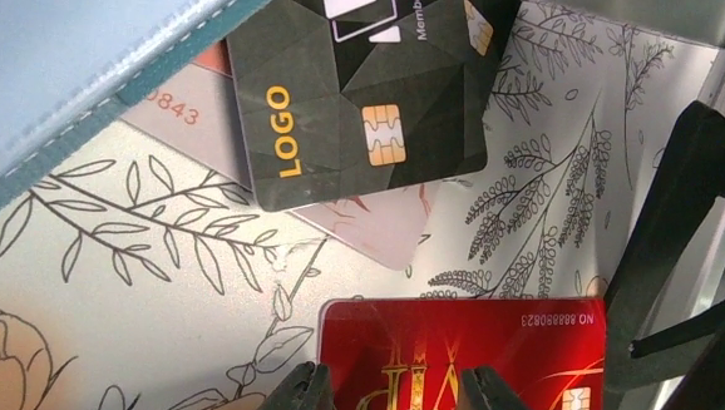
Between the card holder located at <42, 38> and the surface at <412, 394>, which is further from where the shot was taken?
The surface at <412, 394>.

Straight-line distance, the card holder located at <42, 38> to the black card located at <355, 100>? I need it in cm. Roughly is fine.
5 centimeters.

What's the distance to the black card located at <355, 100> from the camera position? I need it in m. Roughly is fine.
0.10 meters.

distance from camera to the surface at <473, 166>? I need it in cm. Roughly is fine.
12 centimeters.

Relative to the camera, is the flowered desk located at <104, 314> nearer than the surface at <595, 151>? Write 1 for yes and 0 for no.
1

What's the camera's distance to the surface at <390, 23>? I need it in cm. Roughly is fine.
11 centimeters.

